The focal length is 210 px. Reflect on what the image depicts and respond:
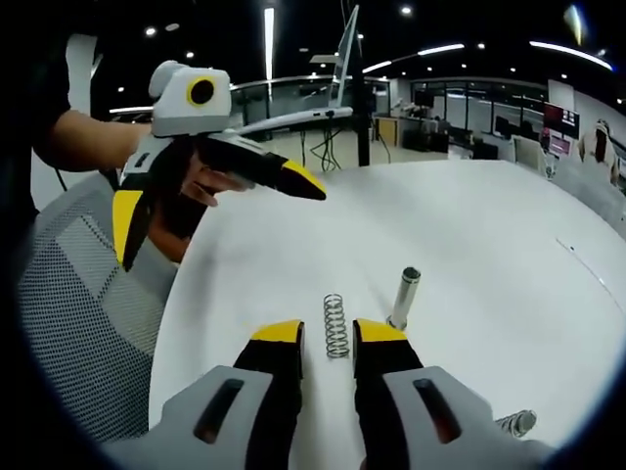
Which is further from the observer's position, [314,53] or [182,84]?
[314,53]

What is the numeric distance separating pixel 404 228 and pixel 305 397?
22.6cm

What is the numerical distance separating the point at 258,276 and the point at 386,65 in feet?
21.095

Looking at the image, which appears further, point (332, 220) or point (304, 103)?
point (304, 103)

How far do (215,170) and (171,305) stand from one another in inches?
6.08

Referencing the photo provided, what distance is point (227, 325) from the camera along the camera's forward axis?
15.3cm

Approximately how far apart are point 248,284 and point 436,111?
6222 mm

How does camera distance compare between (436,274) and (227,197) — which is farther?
(227,197)

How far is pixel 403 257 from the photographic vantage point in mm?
211

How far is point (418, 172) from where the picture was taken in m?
0.465

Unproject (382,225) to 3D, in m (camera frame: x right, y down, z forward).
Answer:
(0.083, -0.009, 0.268)

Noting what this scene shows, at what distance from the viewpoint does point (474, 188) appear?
1.219ft

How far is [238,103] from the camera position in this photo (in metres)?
4.523

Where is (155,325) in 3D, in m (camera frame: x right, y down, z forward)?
(-0.175, 0.099, 0.151)

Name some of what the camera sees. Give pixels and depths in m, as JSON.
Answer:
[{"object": "bare metal pin", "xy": [402, 297], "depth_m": 0.121}, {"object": "loose spring", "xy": [335, 325], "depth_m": 0.146}]

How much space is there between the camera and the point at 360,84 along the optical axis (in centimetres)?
46.5

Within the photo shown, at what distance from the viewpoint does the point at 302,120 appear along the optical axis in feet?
1.175

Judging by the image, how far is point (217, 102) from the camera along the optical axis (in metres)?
0.143
